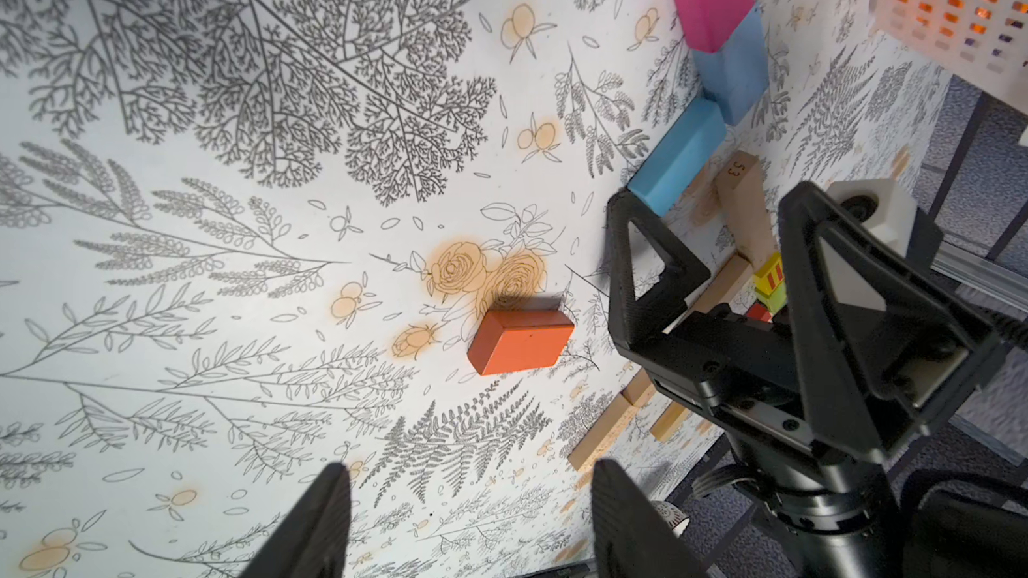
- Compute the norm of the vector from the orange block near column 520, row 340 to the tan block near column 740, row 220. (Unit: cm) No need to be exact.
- It comes to 20cm.
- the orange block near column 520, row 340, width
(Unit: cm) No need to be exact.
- Around 3cm across.
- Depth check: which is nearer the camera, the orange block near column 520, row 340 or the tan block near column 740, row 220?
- The orange block is closer to the camera.
